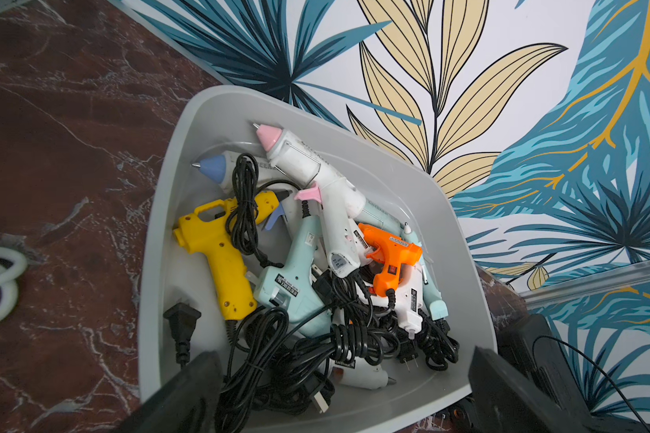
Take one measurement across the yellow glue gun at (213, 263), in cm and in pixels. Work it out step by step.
Physical size ≈ 10.9 cm
Edges: (203, 204), (224, 319)
Size in the image = √((224 − 203)² + (319 − 204)²) = 117 px
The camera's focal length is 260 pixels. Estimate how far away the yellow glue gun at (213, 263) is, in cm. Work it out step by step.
Distance = focal length × physical size ÷ size in the image = 260 × 10.9 ÷ 117 = 24.2 cm
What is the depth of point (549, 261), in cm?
69.9
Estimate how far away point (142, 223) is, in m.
0.257
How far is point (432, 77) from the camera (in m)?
0.396
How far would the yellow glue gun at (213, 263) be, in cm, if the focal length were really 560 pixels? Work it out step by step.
Distance = focal length × physical size ÷ size in the image = 560 × 10.9 ÷ 117 = 52.2 cm
